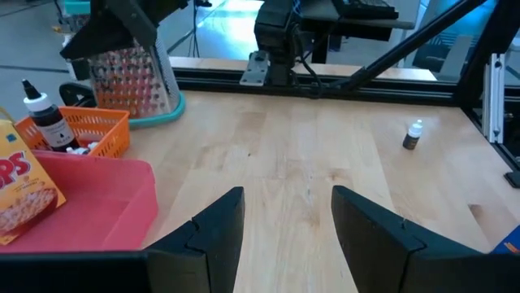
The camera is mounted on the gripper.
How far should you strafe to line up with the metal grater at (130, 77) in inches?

left by 9.3

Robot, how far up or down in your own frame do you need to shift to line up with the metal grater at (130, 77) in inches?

up by 0.7

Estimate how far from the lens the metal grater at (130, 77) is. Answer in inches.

17.6

